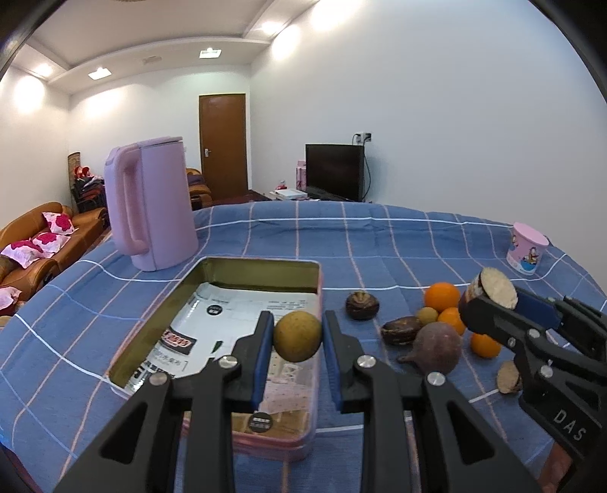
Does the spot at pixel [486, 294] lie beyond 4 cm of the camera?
yes
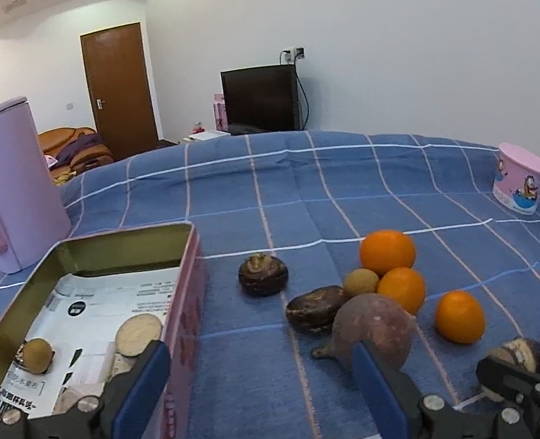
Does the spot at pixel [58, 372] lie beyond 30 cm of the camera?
no
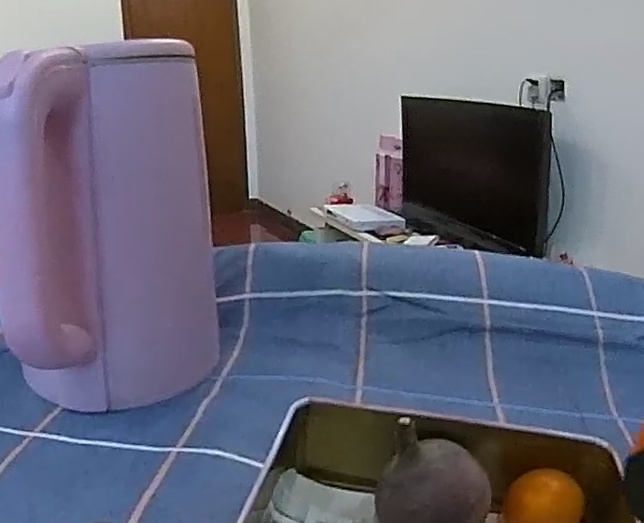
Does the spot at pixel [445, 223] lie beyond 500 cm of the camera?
no
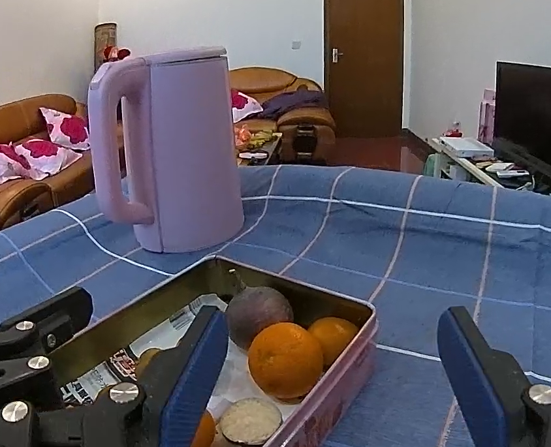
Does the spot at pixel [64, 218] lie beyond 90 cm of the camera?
no
